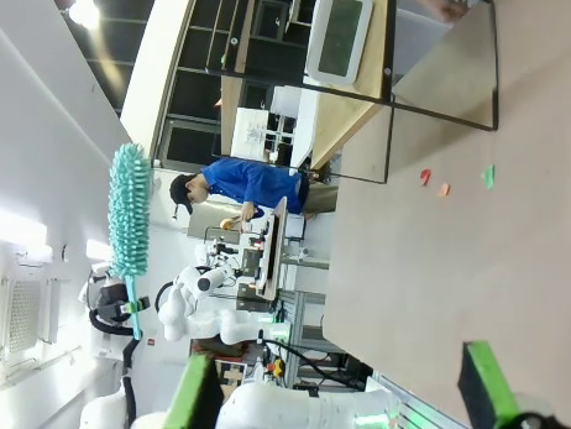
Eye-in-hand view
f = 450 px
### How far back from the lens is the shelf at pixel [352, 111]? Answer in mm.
About 610mm.

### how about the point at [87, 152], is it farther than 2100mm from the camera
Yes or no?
Yes.

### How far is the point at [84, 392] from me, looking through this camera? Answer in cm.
About 405.3cm.

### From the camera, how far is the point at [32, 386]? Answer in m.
About 2.856m.

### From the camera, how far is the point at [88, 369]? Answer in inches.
About 164.1in.

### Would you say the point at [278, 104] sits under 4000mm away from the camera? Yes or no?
No.

